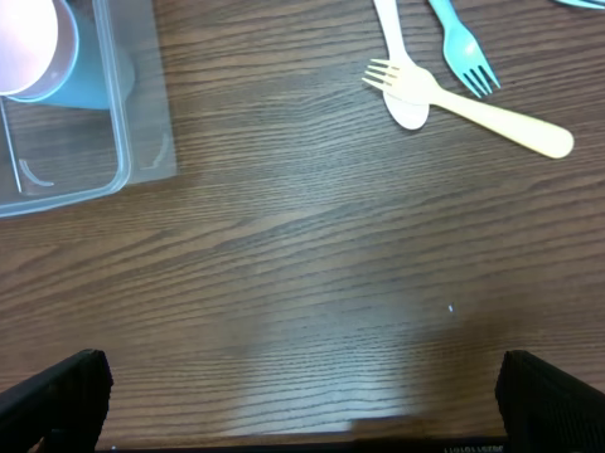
> What depth does the camera see the teal fork near <461, 47> at? Round it. Write numbers in words.
thirty centimetres
> How far is the point at <223, 103> from where the picture was taken? Round it. Write numbers in words.
thirty-four centimetres
> For the log: distance between the point at <552, 302> and the point at <586, 170>? Round it. Write numbers in words.
ten centimetres
> Depth to the point at <425, 287>, please. Round it. Write numbers in words.
thirty-three centimetres
> I'd like the distance from the camera to the point at <473, 201>. Round it. Write numbers in words.
thirty-two centimetres
> What's the length of the vector from the teal fork near <461, 47> to the point at <425, 287>? Round it. Write numbers in words.
eighteen centimetres
